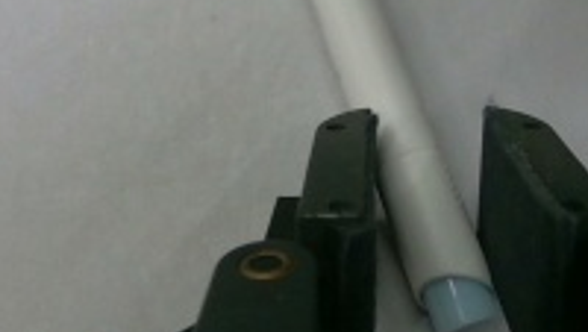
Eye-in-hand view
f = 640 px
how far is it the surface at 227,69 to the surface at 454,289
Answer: I'd say 6.7 centimetres.
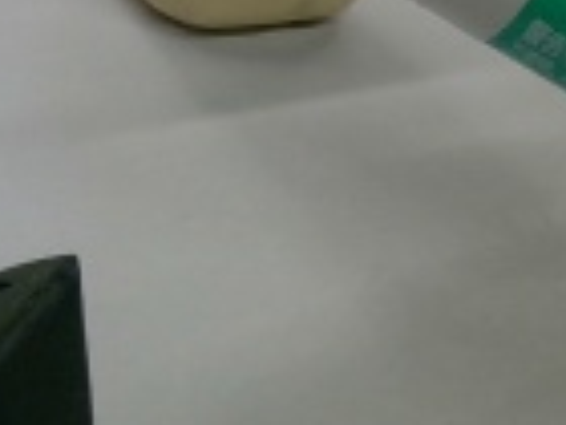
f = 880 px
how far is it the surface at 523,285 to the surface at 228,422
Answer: I'd say 10.2 centimetres.
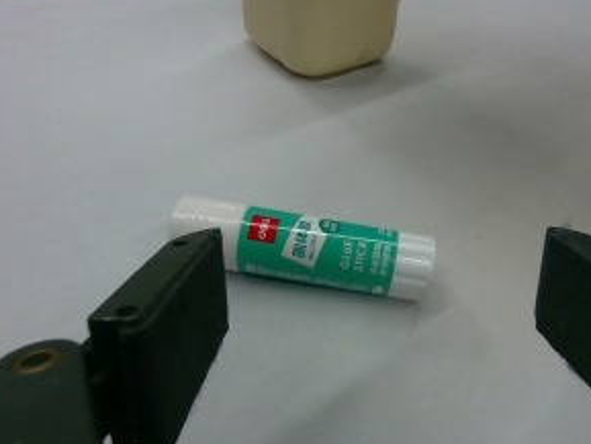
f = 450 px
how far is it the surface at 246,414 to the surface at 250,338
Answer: I'd say 2.6 centimetres.
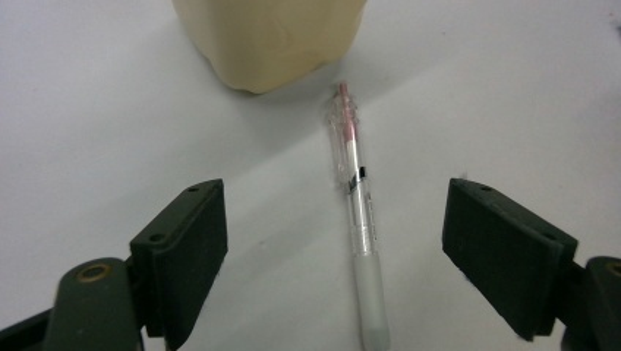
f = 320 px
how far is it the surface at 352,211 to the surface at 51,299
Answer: I'd say 13.6 centimetres.
